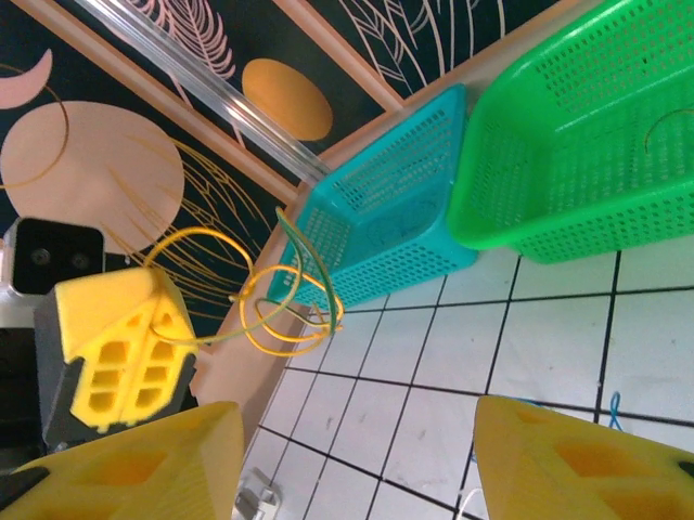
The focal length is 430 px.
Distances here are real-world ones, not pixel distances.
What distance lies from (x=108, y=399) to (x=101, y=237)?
11.2 centimetres

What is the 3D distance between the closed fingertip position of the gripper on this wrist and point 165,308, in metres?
0.101

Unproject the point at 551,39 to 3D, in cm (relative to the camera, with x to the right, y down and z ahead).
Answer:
(21.6, -23.8, 44.8)

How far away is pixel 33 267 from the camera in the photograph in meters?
0.212

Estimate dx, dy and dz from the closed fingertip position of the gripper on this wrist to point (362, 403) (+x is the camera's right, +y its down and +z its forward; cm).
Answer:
(1.7, 13.5, 42.8)

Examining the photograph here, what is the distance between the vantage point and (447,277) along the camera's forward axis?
52.8cm

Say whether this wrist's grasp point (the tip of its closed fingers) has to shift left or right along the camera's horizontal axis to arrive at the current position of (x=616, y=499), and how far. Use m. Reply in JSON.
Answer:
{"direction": "right", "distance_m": 0.034}

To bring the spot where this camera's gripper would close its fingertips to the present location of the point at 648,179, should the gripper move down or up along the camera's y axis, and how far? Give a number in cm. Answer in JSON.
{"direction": "up", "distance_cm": 11.1}

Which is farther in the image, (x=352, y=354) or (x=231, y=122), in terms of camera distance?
(x=231, y=122)

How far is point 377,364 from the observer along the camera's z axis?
0.541 metres

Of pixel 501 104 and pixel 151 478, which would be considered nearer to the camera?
pixel 151 478

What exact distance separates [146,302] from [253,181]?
0.694 meters

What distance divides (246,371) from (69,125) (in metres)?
0.489

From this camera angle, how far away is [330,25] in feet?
1.937

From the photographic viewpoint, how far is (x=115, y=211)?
0.680 metres

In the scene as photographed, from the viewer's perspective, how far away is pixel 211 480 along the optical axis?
75 millimetres

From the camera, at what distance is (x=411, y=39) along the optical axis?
1.840ft

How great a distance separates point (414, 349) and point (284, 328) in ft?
1.163

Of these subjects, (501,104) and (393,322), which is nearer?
(501,104)

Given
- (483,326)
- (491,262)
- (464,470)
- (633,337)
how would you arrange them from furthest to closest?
(491,262) > (483,326) > (464,470) > (633,337)

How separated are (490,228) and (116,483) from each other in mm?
412

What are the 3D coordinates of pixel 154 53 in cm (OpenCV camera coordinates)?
(-32.9, -36.1, 72.6)

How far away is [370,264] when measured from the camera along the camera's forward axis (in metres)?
0.515

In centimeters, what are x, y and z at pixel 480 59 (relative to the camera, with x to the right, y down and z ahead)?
(17.2, -26.4, 54.5)

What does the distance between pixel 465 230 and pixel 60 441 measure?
1.114 feet

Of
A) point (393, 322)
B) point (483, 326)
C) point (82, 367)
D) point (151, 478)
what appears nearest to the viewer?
point (151, 478)

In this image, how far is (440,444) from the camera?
0.403 m
